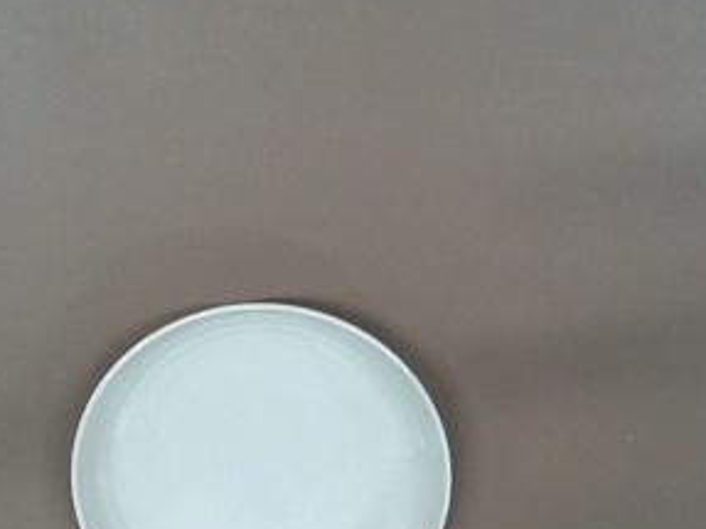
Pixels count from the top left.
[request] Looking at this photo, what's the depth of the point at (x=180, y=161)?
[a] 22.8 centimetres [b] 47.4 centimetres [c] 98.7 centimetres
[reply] b
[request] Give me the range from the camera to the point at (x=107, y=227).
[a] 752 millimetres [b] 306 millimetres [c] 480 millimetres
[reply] c
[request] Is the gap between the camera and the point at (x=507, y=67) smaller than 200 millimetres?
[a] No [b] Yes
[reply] a
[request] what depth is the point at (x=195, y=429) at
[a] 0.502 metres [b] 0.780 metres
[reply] a
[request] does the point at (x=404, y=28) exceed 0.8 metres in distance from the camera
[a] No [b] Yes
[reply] a
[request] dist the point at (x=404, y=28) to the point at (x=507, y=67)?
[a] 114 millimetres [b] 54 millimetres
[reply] b
